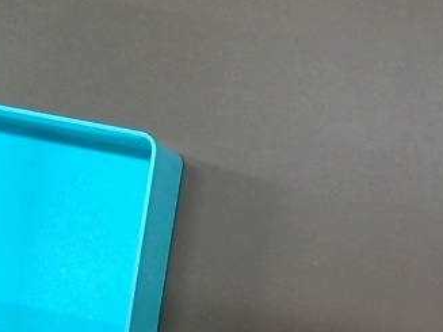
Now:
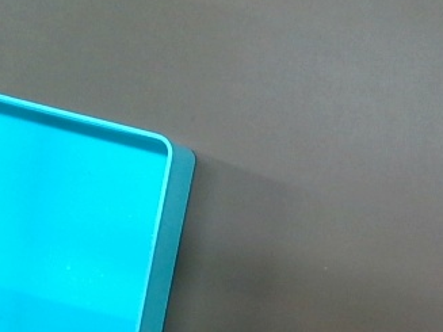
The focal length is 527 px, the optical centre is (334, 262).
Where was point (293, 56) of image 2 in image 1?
[272, 58]
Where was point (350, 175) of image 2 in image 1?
[333, 169]
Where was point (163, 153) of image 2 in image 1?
[147, 158]
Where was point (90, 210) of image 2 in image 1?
[82, 219]
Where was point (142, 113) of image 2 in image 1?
[130, 121]
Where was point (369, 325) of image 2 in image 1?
[361, 318]
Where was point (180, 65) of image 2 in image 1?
[165, 74]
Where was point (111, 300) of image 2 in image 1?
[106, 306]
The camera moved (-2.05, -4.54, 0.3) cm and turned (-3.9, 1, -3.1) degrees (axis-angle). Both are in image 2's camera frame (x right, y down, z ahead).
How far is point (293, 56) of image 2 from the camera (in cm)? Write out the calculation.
In image 1: (272, 58)
Lens distortion: small
Corrected for the turn = (272, 58) rotated by (3.9, -1, 3.1) degrees = (273, 12)
Shift in y = 12 - 56 = -44 px
Pixels from centre = 12 - 262 = -250 px
Depth = (focal length · move down - pixels from centre · move ahead) / shift = (527 · (-4.54) - (-250) · 0.3) / (-44) = (-2392.58 - (-75)) / (-44) = -2317.58 / (-44) = 52.7 cm
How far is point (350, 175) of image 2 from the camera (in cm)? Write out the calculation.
In image 1: (333, 169)
Lens distortion: small
Corrected for the turn = (333, 169) rotated by (3.9, -1, 3.1) degrees = (330, 131)
Shift in y = 131 - 175 = -44 px
Pixels from centre = 131 - 262 = -131 px
Depth = (focal length · move down - pixels from centre · move ahead) / shift = (527 · (-4.54) - (-131) · 0.3) / (-44) = (-2392.58 - (-39.3)) / (-44) = -2353.28 / (-44) = 53.5 cm
